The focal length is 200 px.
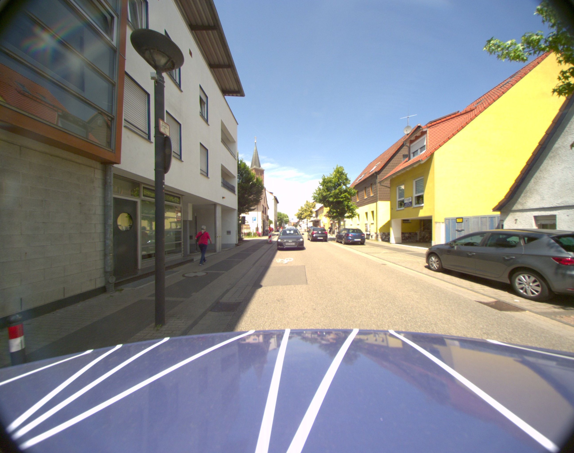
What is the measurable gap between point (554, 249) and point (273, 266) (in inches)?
300

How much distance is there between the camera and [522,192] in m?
7.87

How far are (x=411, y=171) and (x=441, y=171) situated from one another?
262cm

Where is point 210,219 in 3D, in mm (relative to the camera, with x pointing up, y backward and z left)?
(715, -15994, 6169)

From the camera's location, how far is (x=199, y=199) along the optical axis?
9.49 m

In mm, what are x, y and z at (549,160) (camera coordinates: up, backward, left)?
(2401, -7038, -9110)

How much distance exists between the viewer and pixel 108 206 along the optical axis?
183 inches

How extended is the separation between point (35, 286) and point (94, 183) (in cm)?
222

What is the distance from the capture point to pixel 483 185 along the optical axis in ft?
39.6

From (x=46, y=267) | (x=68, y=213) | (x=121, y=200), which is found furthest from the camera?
(x=121, y=200)

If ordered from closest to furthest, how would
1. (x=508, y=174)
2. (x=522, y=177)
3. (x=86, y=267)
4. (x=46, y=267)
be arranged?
(x=46, y=267)
(x=86, y=267)
(x=522, y=177)
(x=508, y=174)

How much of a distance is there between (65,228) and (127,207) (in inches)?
94.0

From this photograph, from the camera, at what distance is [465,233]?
1065cm

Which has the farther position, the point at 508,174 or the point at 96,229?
the point at 508,174

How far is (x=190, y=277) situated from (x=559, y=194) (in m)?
12.7

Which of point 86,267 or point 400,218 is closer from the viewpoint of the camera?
point 86,267

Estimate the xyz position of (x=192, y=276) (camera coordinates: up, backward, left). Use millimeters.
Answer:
(-1636, -6872, 3274)

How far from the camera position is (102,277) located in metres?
4.48

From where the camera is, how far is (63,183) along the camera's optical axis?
151 inches

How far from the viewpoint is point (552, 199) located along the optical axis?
7008 millimetres

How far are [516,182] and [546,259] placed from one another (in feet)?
19.8

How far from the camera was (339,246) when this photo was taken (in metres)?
16.8
